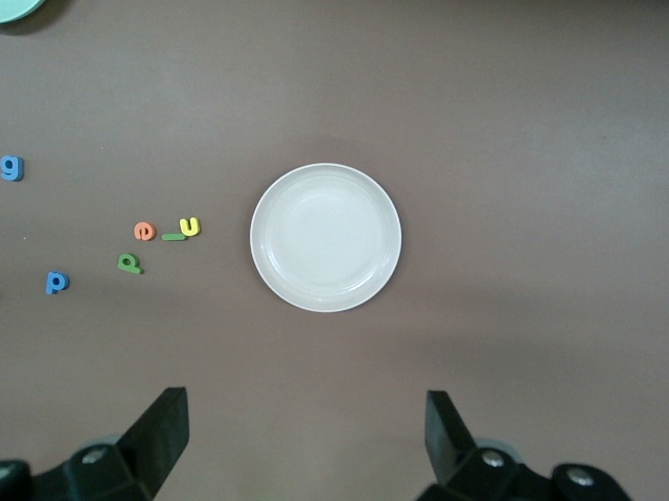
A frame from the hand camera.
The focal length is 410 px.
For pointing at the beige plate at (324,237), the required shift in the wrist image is up.
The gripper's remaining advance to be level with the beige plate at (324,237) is forty centimetres.
